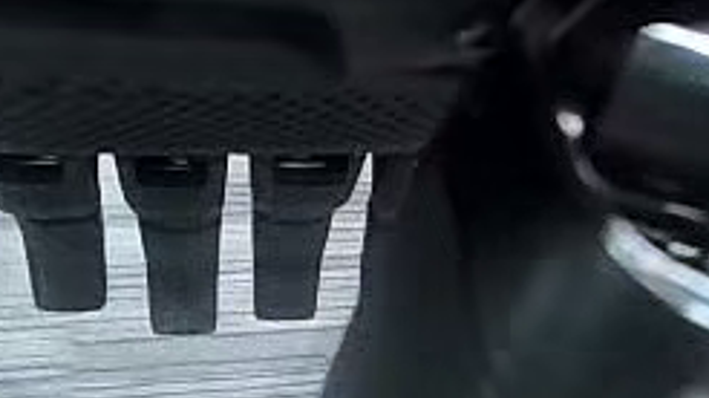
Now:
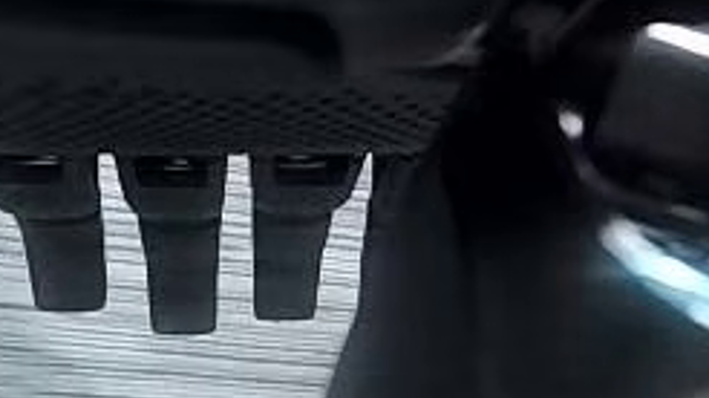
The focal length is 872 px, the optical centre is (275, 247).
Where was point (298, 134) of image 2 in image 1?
on the gripper
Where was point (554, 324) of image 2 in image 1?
on the gripper
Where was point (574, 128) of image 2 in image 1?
on the gripper
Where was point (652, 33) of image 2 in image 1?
on the gripper
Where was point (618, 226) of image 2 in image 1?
on the gripper
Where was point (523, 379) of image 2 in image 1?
on the gripper
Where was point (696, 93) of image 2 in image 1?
on the gripper
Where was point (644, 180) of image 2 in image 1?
on the gripper
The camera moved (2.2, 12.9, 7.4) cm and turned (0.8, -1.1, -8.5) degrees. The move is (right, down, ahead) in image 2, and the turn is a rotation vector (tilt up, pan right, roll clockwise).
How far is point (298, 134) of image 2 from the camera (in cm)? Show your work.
Match in image 1: it moves with the camera, so can't triangulate
Depth by eye ≈ 8.4 cm
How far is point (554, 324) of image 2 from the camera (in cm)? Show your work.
Match in image 1: it moves with the camera, so can't triangulate
Depth by eye ≈ 6.2 cm
